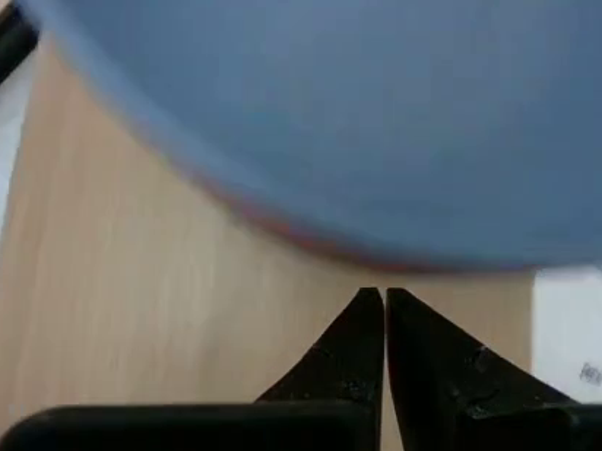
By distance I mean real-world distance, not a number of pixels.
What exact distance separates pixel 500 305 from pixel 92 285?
0.156 meters

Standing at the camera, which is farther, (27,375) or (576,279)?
(576,279)

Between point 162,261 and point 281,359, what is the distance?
5.8 centimetres

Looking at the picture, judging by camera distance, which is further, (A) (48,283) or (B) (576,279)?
(B) (576,279)

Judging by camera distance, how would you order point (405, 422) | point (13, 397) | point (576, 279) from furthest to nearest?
point (576, 279), point (13, 397), point (405, 422)

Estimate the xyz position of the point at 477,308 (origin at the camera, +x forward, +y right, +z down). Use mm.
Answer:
(180, 69, 33)

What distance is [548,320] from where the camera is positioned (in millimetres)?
321

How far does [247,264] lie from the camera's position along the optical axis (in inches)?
7.24

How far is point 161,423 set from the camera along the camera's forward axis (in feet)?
0.118

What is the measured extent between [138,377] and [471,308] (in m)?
0.128

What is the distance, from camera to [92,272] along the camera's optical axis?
0.183m

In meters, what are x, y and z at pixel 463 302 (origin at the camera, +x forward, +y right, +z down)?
(0.181, 0.064, 0.030)

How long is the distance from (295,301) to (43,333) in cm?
9.2

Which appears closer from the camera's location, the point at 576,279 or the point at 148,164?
the point at 148,164

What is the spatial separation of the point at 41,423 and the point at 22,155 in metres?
0.178

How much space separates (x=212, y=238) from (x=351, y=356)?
0.122 meters

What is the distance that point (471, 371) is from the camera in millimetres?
65

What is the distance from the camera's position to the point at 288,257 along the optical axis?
0.184m

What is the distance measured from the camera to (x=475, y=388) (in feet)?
0.196

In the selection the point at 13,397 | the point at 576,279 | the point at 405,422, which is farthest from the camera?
the point at 576,279

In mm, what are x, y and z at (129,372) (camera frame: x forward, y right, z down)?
(177, -62, 54)

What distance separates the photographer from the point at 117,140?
19.1cm

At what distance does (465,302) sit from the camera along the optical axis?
7.12 inches
